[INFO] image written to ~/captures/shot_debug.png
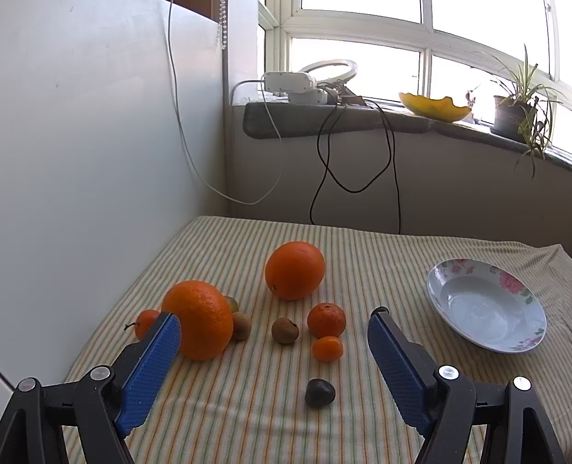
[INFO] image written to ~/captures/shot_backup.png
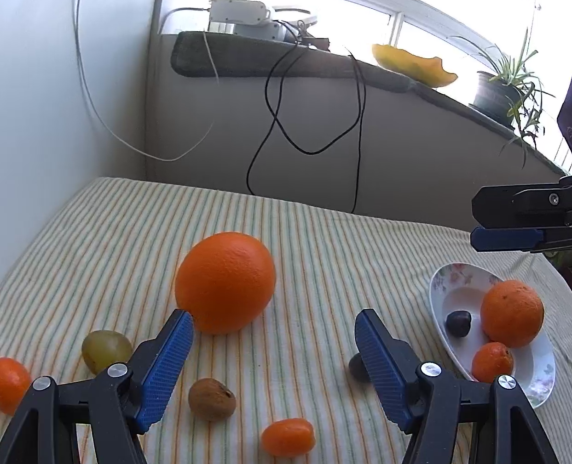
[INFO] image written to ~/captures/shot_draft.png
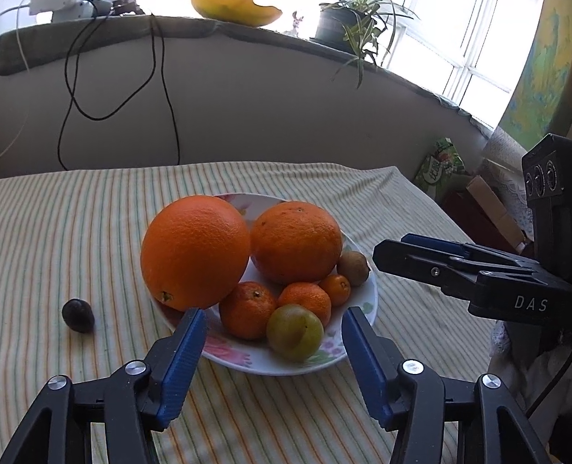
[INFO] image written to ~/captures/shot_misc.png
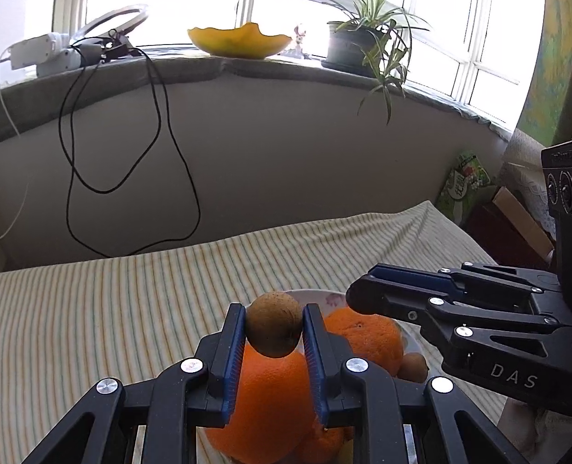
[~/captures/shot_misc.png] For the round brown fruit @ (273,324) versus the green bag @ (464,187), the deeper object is the green bag.
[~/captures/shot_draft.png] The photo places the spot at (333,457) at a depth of 5 inches.
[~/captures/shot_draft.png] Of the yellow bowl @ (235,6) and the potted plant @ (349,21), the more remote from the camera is the potted plant.
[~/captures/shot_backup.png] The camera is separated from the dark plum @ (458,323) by 8 inches.
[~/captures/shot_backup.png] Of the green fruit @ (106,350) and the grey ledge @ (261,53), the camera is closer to the green fruit.
